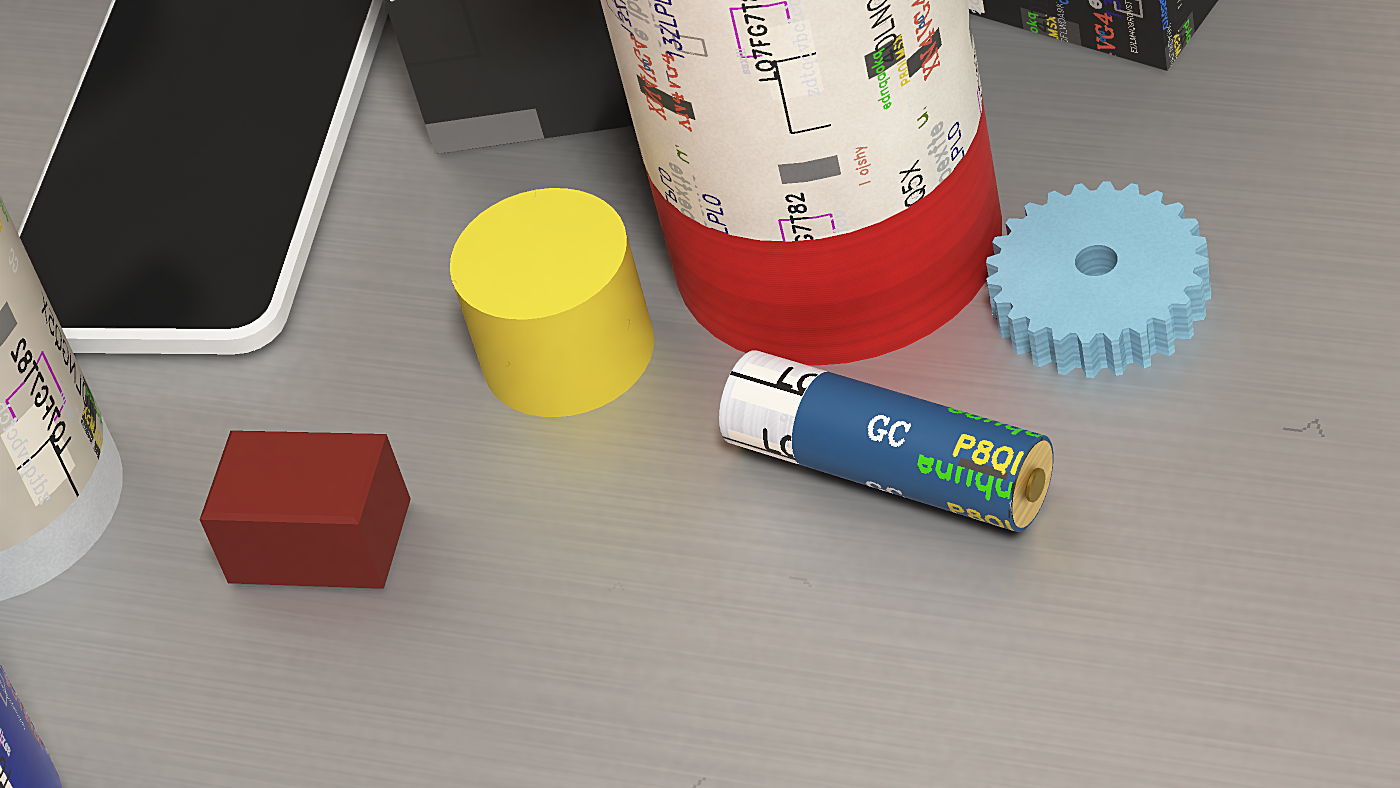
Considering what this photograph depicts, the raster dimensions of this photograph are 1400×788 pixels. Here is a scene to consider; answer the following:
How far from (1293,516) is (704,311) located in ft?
0.467

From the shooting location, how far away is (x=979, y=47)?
829 millimetres

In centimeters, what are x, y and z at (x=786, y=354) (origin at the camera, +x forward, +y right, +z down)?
(77.0, 1.9, -0.9)

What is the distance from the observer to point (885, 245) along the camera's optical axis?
0.746 m

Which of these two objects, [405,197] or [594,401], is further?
[405,197]

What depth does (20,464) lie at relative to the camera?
0.745 meters

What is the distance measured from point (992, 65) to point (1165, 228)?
81 mm

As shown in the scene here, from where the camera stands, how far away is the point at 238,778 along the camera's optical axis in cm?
72.2

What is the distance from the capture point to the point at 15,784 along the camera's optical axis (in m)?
0.689

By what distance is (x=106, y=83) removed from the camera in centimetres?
86.5

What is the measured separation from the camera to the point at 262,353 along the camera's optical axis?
80.4cm

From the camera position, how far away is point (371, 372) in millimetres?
794

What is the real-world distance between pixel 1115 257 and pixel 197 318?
0.695ft

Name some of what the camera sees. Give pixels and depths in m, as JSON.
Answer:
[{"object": "gear", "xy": [1099, 279], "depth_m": 0.757}, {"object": "cylinder", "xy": [553, 302], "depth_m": 0.752}]

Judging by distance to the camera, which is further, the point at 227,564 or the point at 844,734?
the point at 227,564

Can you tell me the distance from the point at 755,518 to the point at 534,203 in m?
0.090

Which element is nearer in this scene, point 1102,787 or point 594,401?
point 1102,787

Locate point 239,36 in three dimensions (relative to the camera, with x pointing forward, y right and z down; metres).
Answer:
(0.868, -0.115, -0.089)
